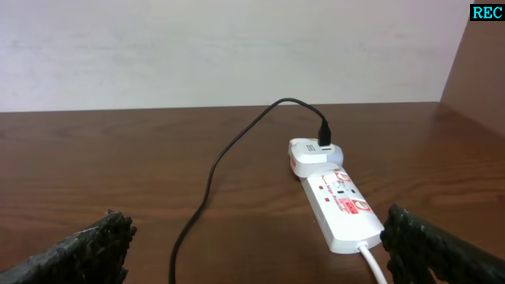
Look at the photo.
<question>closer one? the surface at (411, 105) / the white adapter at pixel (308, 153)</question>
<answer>white adapter at pixel (308, 153)</answer>
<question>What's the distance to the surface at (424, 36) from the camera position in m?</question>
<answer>0.587</answer>
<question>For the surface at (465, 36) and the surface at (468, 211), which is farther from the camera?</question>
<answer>surface at (465, 36)</answer>
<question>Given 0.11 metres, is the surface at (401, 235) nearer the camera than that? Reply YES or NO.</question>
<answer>YES</answer>
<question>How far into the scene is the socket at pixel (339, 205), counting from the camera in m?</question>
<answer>0.302</answer>
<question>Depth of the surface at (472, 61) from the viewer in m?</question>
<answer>0.566</answer>
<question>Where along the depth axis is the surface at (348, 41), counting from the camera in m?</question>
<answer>0.578</answer>
